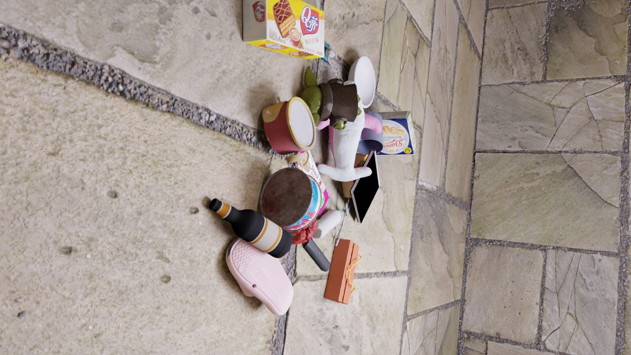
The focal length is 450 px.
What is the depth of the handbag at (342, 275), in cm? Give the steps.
Edges: (350, 240), (336, 302)
Actual size: about 18.4 cm
Apparent size = sqrt((350 - 336)^2 + (302 - 240)^2) = 64 px
Distance = focal length * actual size / apparent size = 450 * 18.4 / 64 = 129.4 cm
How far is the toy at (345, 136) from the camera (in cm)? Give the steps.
Edges: (361, 101), (335, 180)
Actual size: about 22.6 cm
Apparent size = sqrt((361 - 335)^2 + (180 - 101)^2) = 83 px
Distance = focal length * actual size / apparent size = 450 * 22.6 / 83 = 122.5 cm
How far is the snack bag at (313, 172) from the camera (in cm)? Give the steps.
Edges: (299, 153), (324, 207)
Actual size: about 15.4 cm
Apparent size = sqrt((324 - 299)^2 + (207 - 153)^2) = 60 px
Distance = focal length * actual size / apparent size = 450 * 15.4 / 60 = 115.5 cm
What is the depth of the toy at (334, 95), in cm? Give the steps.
Edges: (302, 90), (361, 113)
Actual size: about 15.3 cm
Apparent size = sqrt((361 - 302)^2 + (113 - 90)^2) = 63 px
Distance = focal length * actual size / apparent size = 450 * 15.3 / 63 = 109.3 cm
